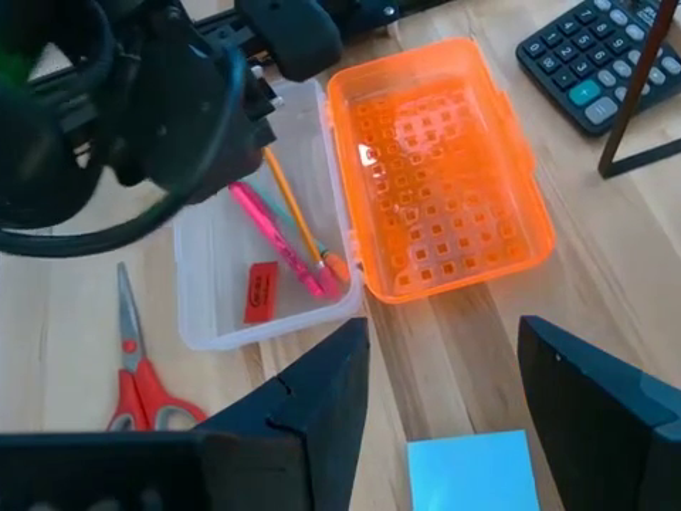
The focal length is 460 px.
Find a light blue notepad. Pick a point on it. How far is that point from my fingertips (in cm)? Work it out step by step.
Where the fingertips would meet: at (450, 335), depth ≈ 10.9 cm
Light blue notepad: at (473, 476), depth ≈ 28.5 cm
Forward = object depth − fingertip depth = 28.5 − 10.9 = 17.6 cm
Right of the fingertips ≈ 3.1 cm
Down from the fingertips ≈ 11.8 cm
Straight-line distance = √(forward² + right² + down²) = √(17.6² + 3.1² + 11.8²) = 21.4 cm
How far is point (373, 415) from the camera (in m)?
0.311
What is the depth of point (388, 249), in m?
0.353
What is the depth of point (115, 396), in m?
0.342
